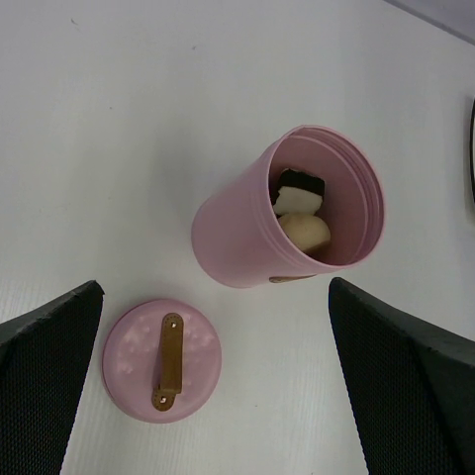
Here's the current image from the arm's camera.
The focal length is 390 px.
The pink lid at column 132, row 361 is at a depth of 32.7 centimeters.
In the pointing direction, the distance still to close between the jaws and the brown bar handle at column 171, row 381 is 3.4 centimeters.
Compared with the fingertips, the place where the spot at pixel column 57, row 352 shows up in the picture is lower.
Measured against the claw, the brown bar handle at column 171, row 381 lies left.
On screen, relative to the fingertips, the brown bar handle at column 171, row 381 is lower.
